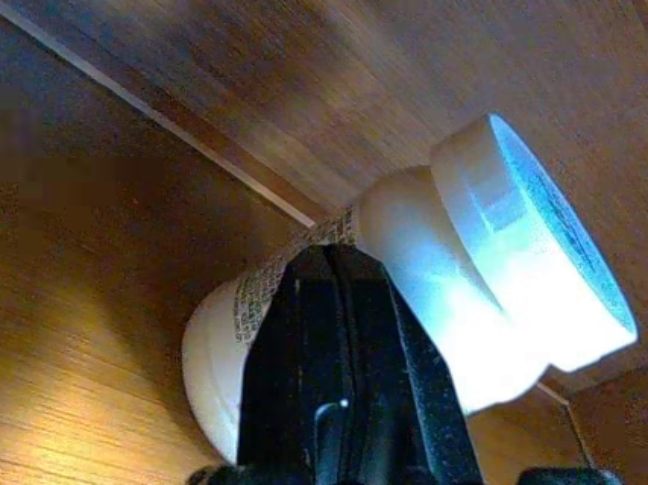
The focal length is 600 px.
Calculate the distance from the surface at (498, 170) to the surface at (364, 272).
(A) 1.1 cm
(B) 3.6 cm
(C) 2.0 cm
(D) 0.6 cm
(B)
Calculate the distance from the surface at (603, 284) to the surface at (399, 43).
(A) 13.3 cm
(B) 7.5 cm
(A)
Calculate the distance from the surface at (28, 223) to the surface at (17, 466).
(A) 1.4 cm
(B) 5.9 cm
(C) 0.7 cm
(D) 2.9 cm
(B)
